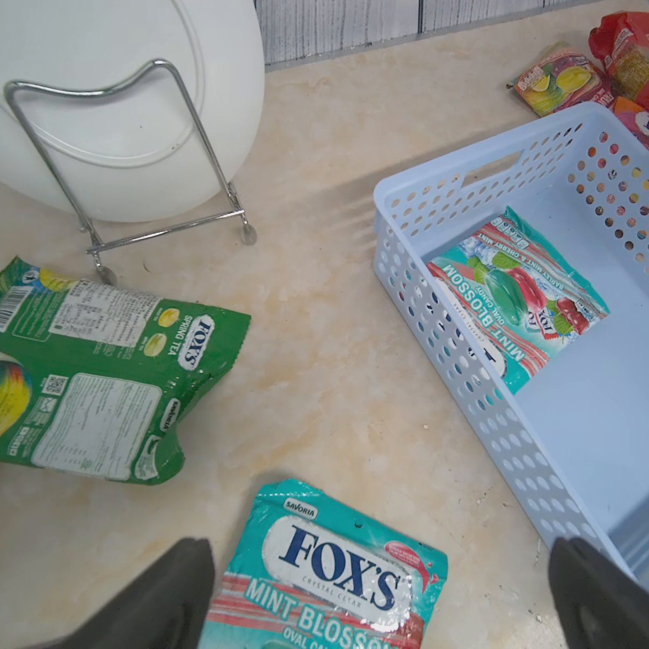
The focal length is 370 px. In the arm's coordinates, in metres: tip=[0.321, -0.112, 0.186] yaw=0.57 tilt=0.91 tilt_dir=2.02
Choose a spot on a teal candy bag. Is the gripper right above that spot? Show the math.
Teal candy bag: pixel (330, 581)
Going straight down, the gripper lands at: (335, 531)
Gap right in the image ≈ -0.002 m
Gap up in the image ≈ -0.026 m
Image right, in the arm's axes = (cos(yaw), sin(yaw)) = (cos(0.57), sin(0.57)) = (0.842, 0.540)
Image up, in the arm's axes = (-sin(yaw), cos(yaw)) = (-0.540, 0.842)
Move = gap right · image right + gap up · image up = -0.002 · (0.842, 0.540) + (-0.026) · (-0.540, 0.842) = (0.012, -0.023) m
Target = tip + move = (0.321, -0.112) + (0.012, -0.023) = (0.333, -0.135) m
Length of the move = √(0.012² + (-0.023)²) = 0.026 m
Lined up (within 0.02 m)? 0.026 ≥ 0.02, so no
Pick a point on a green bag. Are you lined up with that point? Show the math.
Green bag: pixel (70, 371)
Going straight down, the gripper lands at: (335, 531)
Gap right in the image ≈ -0.180 m
Gap up in the image ≈ 0.092 m
Image right, in the arm's axes = (cos(yaw), sin(yaw)) = (cos(0.57), sin(0.57)) = (0.842, 0.540)
Image up, in the arm's axes = (-sin(yaw), cos(yaw)) = (-0.540, 0.842)
Move = gap right · image right + gap up · image up = -0.180 · (0.842, 0.540) + 0.092 · (-0.540, 0.842) = (-0.201, -0.020) m
Target = tip + move = (0.321, -0.112) + (-0.201, -0.020) = (0.120, -0.132) m
Length of the move = √((-0.201)² + (-0.020)²) = 0.202 m
Lined up (within 0.02 m)? 0.202 ≥ 0.02, so no
